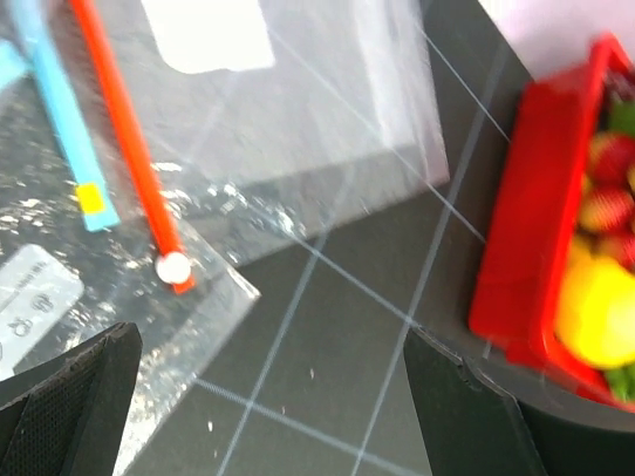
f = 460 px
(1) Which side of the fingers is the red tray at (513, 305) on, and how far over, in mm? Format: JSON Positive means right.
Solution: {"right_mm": 187}
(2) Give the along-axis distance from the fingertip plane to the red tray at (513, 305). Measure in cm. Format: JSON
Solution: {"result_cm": 13.5}
